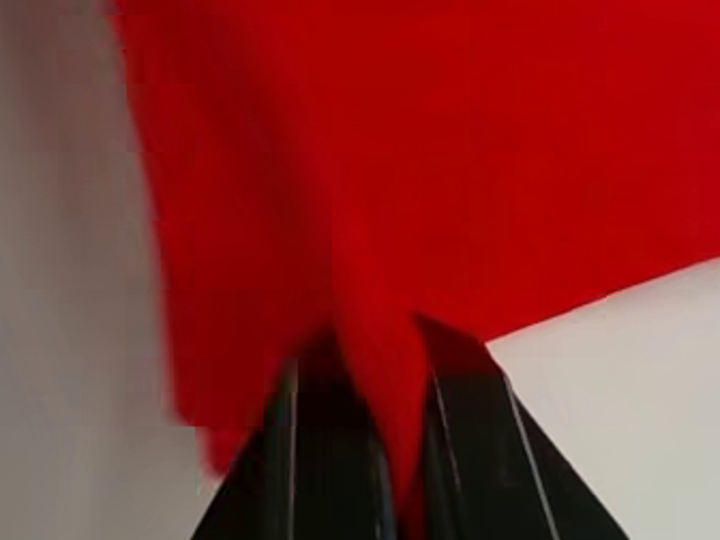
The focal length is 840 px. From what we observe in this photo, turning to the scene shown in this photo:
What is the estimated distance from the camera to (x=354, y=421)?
0.220 feet

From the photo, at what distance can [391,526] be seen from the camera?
6.2cm

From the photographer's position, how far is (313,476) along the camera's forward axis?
2.49 inches

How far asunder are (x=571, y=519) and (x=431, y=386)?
15 millimetres

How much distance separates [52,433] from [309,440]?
0.06 metres

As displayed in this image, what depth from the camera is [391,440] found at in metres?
0.07

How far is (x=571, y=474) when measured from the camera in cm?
6.5

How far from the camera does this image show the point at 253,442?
2.60 inches

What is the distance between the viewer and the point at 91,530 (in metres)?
0.11

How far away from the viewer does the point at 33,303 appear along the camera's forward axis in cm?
12.0

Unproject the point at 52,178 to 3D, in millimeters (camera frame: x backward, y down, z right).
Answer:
(-124, -14, -46)

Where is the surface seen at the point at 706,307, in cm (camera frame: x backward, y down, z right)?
(-14.9, 0.7, 6.0)

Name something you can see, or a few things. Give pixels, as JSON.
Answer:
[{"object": "shirt", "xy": [547, 18]}]
